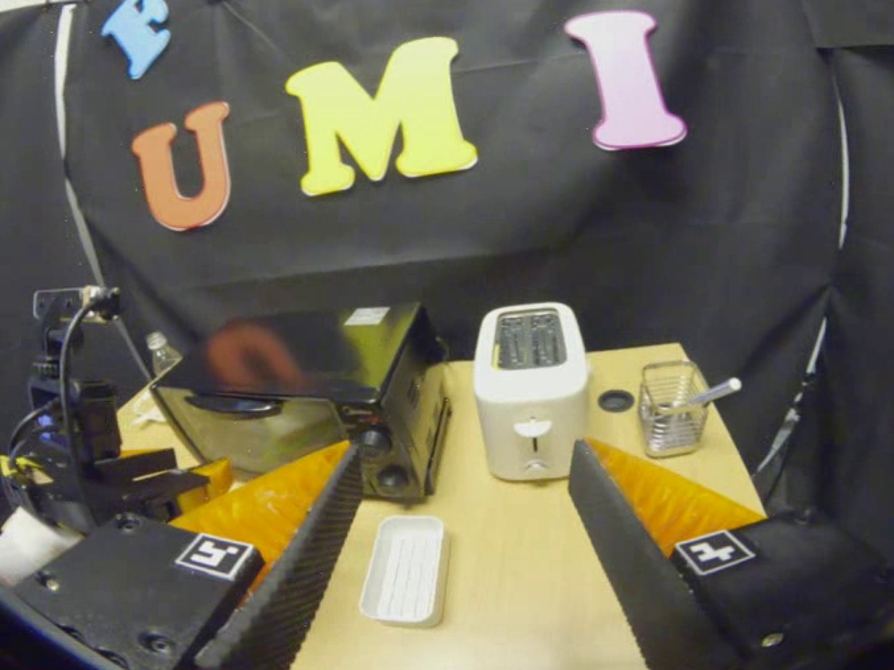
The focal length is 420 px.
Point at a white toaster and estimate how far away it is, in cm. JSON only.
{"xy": [528, 359], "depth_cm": 45.4}
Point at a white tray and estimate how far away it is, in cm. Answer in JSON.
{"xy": [411, 544], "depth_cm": 37.2}
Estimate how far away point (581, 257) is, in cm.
74.0
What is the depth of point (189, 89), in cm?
73.5
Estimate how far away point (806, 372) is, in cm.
73.0
